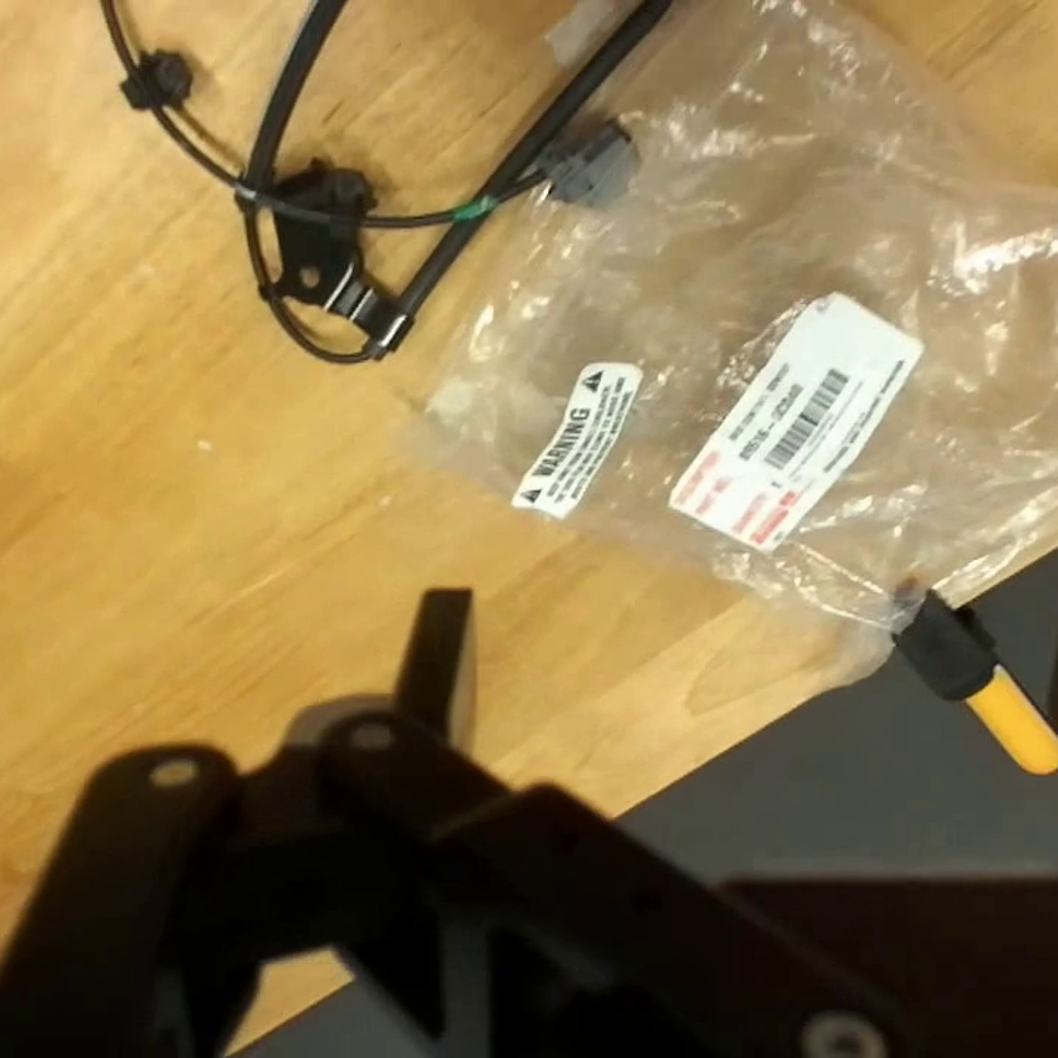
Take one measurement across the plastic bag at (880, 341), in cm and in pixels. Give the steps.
Physical size ≈ 19.5 cm
Endpoints: (710, 566), (1013, 167)
Apparent size = sqrt((1013 - 710)^2 + (566 - 167)^2) = 501 px
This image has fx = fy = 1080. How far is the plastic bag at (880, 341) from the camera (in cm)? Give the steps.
Depth = focal length * physical size / apparent size = 1080 * 19.5 / 501 = 42.0 cm
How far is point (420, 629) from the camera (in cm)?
14.1
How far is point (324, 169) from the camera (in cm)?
38.3
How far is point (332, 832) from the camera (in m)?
0.110
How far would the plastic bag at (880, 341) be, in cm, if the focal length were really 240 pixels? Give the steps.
Depth = focal length * physical size / apparent size = 240 * 19.5 / 501 = 9.3 cm
